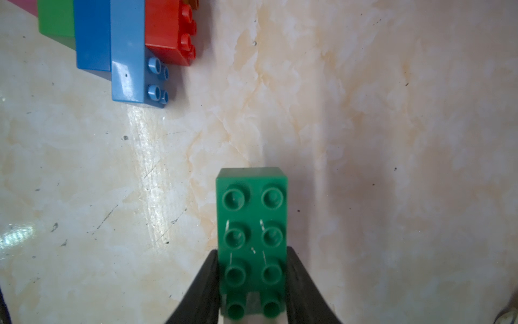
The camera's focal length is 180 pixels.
Input: how far till the fingertips are even with the blue brick at (90, 10)
I need it in metres. Number only.
Output: 0.064
Input: Is the green brick at (251, 189) less than 0.016 meters away from the gripper tips or not?
Output: no
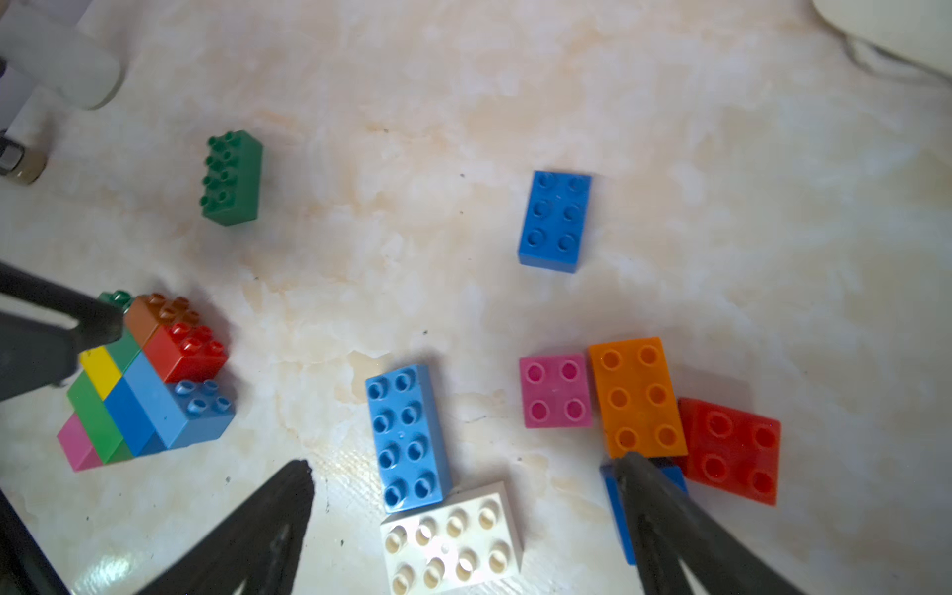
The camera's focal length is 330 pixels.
Input: how far till the fingertips are even with the blue oblong plastic brick at (404, 422)
I need it in metres. Number only.
Output: 0.066
Input: Is the pink square brick at (553, 379) less than 0.15 meters away from the gripper tips or not?
Output: yes
